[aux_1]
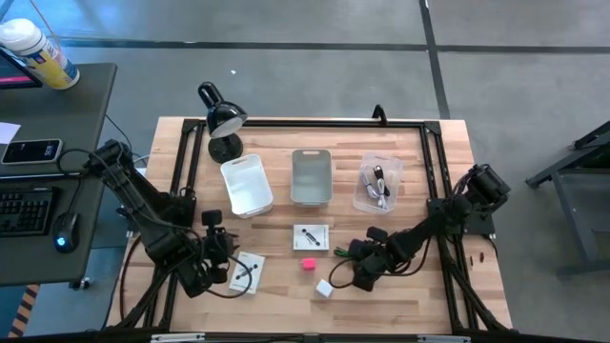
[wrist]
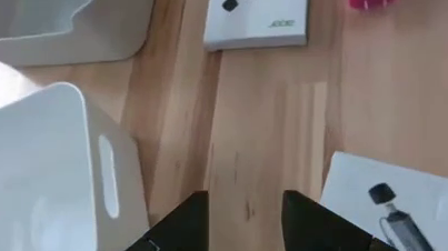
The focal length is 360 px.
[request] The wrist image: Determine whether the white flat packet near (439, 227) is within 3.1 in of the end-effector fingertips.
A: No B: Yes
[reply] A
